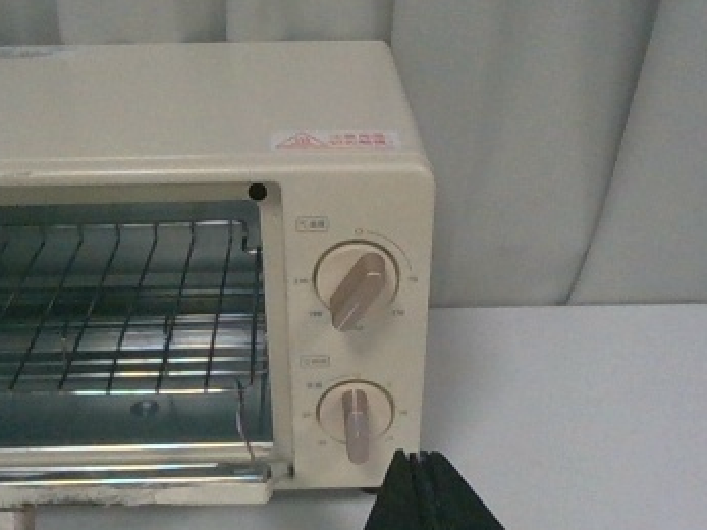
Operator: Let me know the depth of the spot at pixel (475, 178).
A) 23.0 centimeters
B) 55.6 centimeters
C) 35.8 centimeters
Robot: B) 55.6 centimeters
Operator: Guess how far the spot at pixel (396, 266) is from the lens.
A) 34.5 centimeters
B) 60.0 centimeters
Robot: A) 34.5 centimeters
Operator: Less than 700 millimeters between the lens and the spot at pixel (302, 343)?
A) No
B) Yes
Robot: B) Yes
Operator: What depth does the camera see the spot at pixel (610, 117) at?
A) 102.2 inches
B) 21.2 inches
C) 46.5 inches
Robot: B) 21.2 inches
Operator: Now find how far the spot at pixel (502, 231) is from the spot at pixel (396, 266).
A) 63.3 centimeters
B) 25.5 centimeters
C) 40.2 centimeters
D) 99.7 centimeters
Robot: B) 25.5 centimeters
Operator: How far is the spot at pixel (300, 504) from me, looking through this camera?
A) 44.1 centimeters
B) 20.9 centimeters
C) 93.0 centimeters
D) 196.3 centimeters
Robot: A) 44.1 centimeters
